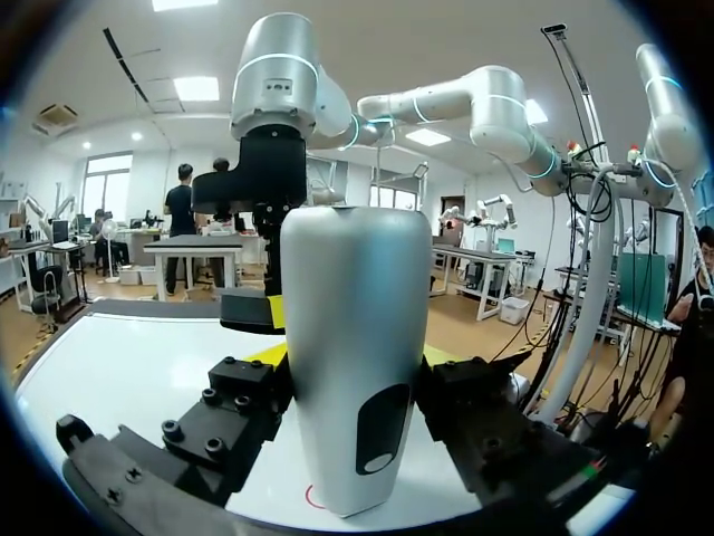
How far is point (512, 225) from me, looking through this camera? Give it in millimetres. Around 2802 mm.
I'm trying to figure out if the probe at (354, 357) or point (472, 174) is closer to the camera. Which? The probe at (354, 357), it seems.
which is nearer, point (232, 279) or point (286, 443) Point (286, 443) is in front.
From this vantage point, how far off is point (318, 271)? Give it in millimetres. Looks like 71 mm.
